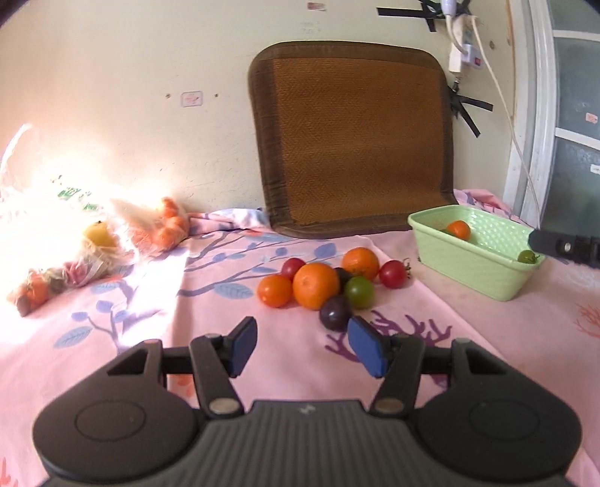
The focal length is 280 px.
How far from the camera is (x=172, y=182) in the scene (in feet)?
1.320

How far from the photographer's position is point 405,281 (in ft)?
0.878

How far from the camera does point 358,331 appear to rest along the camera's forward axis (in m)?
0.124

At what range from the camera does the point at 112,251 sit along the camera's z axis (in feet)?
0.933

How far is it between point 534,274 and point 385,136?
330 millimetres

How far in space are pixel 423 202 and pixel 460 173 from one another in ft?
0.489

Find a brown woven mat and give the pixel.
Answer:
(352, 135)

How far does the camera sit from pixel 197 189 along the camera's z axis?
421 millimetres

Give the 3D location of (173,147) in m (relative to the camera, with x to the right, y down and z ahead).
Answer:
(-0.210, -0.173, 0.377)

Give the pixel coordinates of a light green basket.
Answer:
[468,262]

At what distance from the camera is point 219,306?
0.792 ft

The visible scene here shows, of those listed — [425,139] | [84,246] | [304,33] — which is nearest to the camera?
[84,246]

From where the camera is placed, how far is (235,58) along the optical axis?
13.35 inches

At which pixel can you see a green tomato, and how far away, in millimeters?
[527, 257], 281 millimeters

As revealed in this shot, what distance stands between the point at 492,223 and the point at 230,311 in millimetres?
378

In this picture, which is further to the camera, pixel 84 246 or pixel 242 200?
pixel 242 200

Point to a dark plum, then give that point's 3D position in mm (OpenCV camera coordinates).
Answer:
(335, 313), at (22, 42, 208)

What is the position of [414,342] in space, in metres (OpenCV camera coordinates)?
(0.039, 0.031, 0.093)

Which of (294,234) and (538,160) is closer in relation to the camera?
(294,234)

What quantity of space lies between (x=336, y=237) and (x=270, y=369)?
0.263 m

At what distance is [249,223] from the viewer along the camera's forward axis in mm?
421
